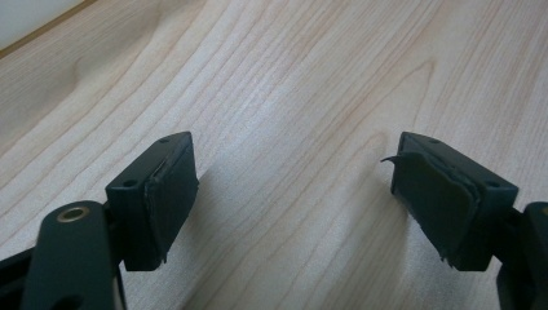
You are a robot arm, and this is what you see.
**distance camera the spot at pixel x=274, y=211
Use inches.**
3.9

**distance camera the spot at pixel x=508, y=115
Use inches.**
4.6

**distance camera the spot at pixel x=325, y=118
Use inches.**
4.6

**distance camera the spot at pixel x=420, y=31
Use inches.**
5.5

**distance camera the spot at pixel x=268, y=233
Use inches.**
3.8

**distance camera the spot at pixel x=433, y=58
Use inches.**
5.2

